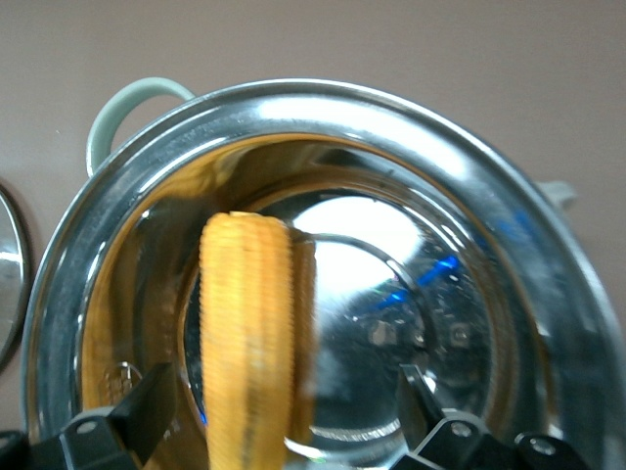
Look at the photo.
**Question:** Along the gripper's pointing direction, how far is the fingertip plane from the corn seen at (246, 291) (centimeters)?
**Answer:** 2.0 cm.

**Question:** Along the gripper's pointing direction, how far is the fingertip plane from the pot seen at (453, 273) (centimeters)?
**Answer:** 4.7 cm.

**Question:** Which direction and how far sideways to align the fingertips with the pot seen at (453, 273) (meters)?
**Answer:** 0.087 m to the right or so.

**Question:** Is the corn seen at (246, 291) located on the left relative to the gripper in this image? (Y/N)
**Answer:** Y

